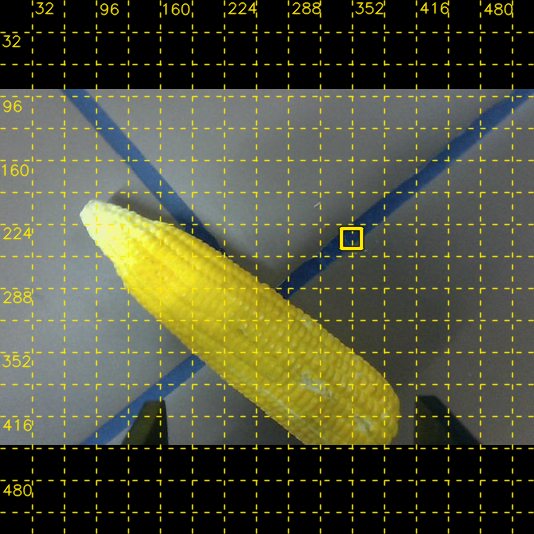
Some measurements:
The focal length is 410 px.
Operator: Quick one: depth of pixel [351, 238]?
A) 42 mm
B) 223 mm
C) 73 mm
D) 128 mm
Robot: B)
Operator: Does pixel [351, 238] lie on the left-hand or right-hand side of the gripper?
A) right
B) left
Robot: A)
